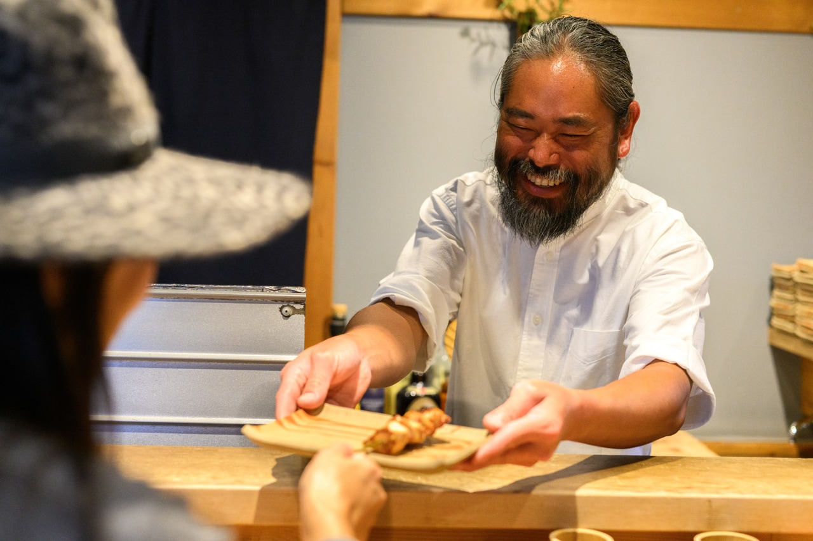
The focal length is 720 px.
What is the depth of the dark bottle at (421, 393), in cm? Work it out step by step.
Edge pixels: (396, 397), (440, 397)
Real size ≈ 19.8 cm
Apparent size = 440 - 396 = 44 px
Distance = focal length · real size / apparent size = 720 · 19.8 / 44 = 324.0 cm
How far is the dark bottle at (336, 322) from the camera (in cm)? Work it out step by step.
Edge pixels: (338, 303), (337, 335)
Real size ≈ 14.7 cm
Apparent size = √((338 - 337)² + (335 - 303)²) = 32 px
Distance = focal length · real size / apparent size = 720 · 14.7 / 32 = 330.8 cm
